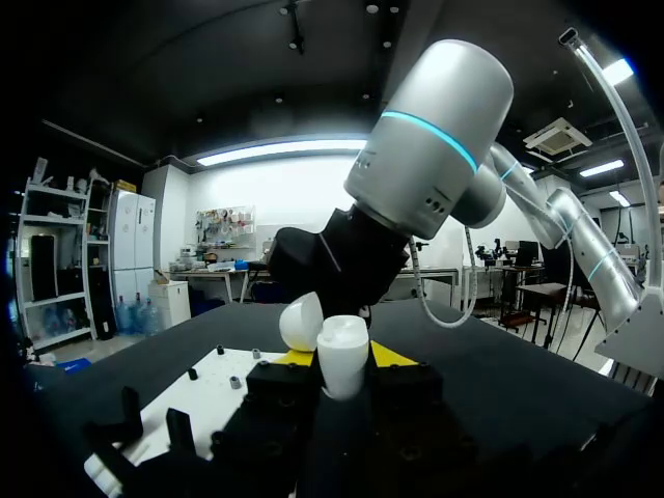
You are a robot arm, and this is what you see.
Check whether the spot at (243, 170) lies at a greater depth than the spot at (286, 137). yes
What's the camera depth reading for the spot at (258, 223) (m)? 3.09
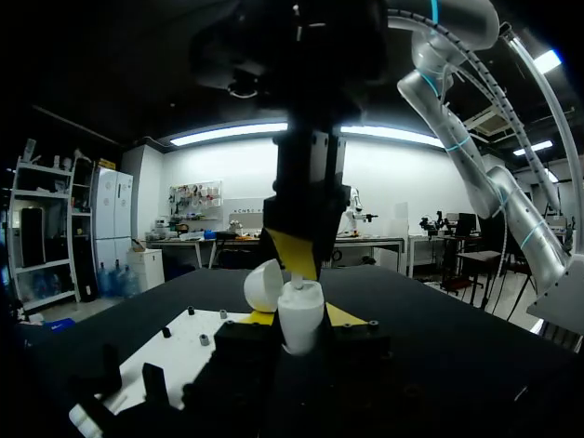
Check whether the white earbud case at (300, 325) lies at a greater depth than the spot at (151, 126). no
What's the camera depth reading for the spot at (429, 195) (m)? 2.97
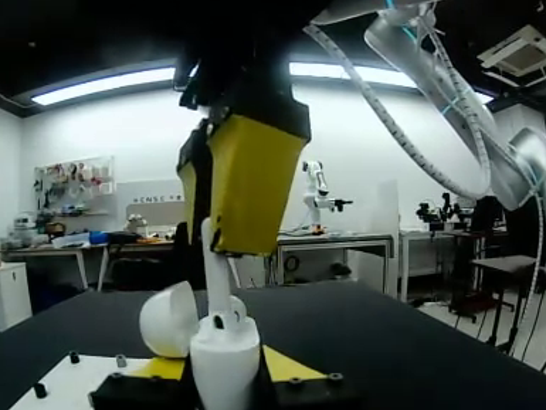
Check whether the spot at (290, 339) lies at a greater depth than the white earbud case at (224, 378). yes
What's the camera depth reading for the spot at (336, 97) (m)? 3.34
